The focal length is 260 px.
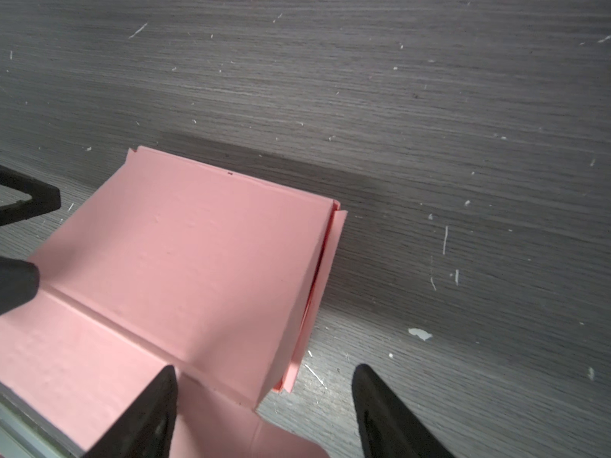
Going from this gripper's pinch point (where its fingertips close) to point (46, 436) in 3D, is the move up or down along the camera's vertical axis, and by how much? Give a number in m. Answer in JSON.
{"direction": "down", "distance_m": 0.137}

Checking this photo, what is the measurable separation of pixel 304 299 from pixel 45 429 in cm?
30.5

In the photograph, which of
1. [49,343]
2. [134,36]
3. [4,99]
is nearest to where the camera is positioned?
[49,343]

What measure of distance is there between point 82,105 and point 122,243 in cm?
20.9

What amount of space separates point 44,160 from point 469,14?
1.271 ft

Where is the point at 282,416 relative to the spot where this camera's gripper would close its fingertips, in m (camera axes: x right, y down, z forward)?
(-0.002, 0.074, 0.088)

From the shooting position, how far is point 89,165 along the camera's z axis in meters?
0.22

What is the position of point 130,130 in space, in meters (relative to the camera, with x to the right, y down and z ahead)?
(-0.164, -0.087, 0.219)

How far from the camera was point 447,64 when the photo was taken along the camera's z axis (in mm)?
183

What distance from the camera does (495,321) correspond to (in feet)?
0.55

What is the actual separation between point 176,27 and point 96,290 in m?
0.23

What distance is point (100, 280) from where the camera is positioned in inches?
4.40

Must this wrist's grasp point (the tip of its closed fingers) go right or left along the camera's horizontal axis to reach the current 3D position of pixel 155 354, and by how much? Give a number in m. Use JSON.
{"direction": "left", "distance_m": 0.045}

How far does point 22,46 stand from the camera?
25.1 centimetres

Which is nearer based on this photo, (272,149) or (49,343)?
(49,343)

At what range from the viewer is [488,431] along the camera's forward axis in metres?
0.16

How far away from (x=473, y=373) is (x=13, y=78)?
1.662 feet

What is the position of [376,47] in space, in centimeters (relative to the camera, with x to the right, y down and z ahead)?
(4.8, -12.0, 19.1)

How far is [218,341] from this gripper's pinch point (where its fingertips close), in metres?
0.02

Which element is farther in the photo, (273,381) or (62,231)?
(62,231)

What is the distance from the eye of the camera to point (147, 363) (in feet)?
0.31

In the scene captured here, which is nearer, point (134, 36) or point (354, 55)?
point (354, 55)

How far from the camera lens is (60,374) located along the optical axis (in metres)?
0.09

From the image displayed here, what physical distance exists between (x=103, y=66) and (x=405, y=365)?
1.170 ft

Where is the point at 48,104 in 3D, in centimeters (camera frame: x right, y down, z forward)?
(-27.7, -12.7, 23.8)

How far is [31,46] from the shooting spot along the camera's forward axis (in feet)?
0.81

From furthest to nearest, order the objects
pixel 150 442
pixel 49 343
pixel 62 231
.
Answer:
pixel 62 231 > pixel 49 343 > pixel 150 442
